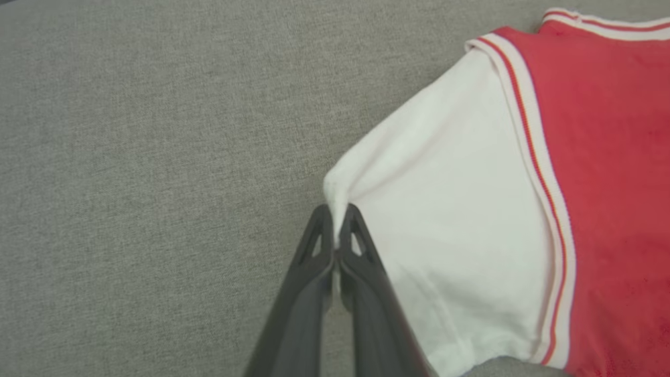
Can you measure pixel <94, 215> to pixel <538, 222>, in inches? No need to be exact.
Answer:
9 inches.
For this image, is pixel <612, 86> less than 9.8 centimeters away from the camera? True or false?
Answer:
False.
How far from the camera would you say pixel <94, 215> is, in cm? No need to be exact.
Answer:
17 centimeters.
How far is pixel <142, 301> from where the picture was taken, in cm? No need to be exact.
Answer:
16 centimeters.
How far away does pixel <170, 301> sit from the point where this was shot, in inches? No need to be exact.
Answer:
6 inches.
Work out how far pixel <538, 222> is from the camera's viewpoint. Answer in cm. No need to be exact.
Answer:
17 centimeters.
